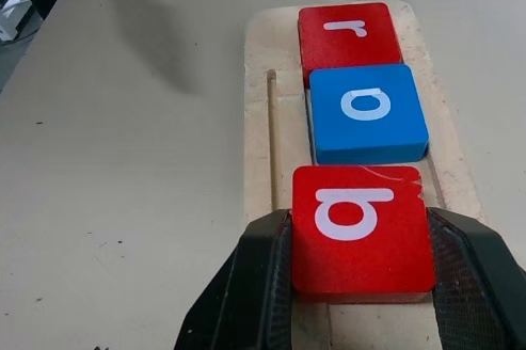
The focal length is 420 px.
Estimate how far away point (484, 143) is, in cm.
12.5
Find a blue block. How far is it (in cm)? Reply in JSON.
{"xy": [368, 117], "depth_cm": 11.5}
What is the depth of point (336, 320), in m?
0.096
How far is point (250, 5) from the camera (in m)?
0.165
